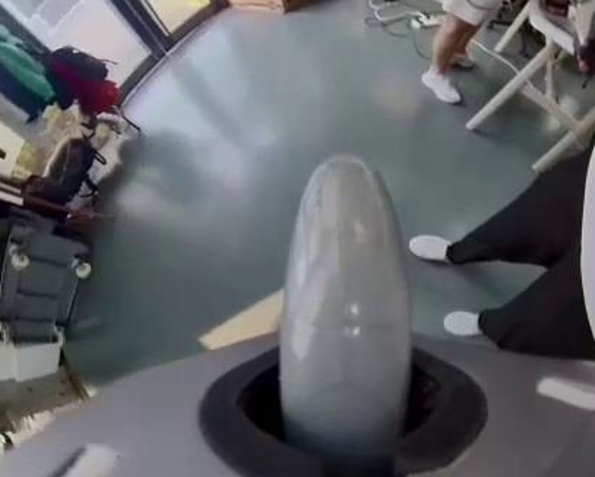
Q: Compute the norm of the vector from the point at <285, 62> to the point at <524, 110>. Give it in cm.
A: roughly 168.8 centimetres
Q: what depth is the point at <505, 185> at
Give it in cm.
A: 86.1 centimetres, roughly.
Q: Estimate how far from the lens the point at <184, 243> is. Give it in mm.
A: That's 1226 millimetres.
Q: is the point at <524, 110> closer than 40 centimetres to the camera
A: no
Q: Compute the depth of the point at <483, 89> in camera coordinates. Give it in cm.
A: The camera is 93.9 centimetres from the point at <483, 89>.
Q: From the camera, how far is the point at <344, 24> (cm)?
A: Maybe 123.9 centimetres.
